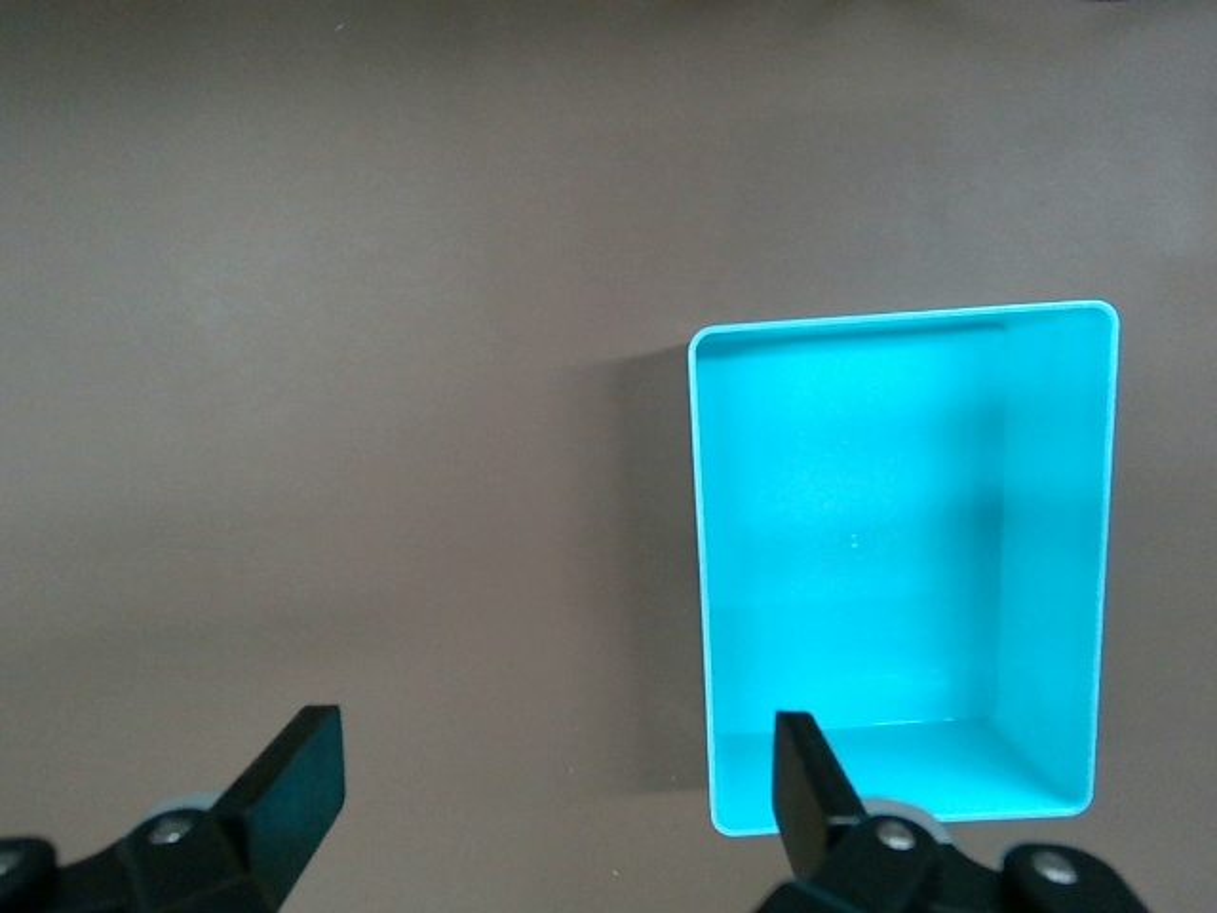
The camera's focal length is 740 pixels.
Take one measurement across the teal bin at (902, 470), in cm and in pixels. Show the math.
Physical size ≈ 25.1 cm
Edges: (701, 578), (1104, 559)
Size in pixels = sqrt((1104 - 701)^2 + (578 - 559)^2) = 403 px
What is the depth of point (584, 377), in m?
0.515
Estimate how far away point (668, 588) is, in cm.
53.8
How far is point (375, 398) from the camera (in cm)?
52.0
